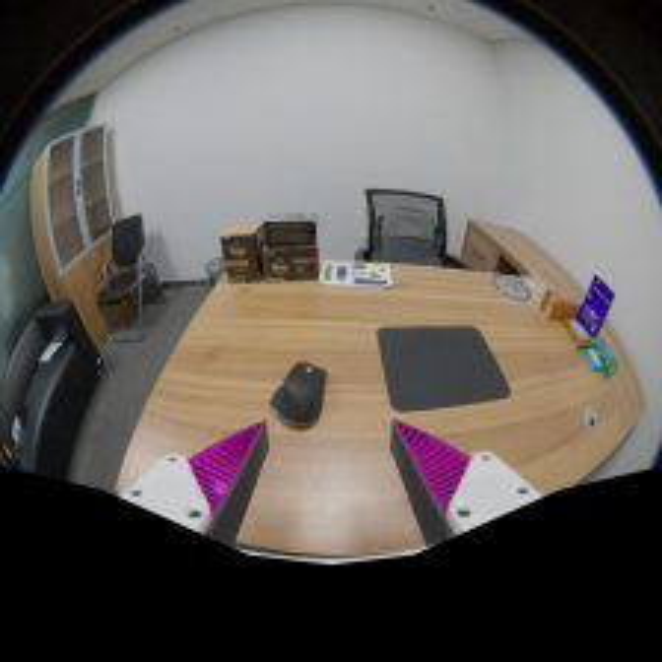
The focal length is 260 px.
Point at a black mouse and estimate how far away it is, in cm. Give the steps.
Pixel: (299, 397)
Opposite edges: (283, 384), (320, 403)
Apparent size = sqrt((320 - 283)^2 + (403 - 384)^2) = 42 px
Actual size ≈ 6.1 cm
Distance from the camera = focal length * actual size / apparent size = 260 * 6.1 / 42 = 37.8 cm
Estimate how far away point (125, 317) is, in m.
1.754
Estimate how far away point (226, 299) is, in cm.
62.2
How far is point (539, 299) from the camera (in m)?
0.670
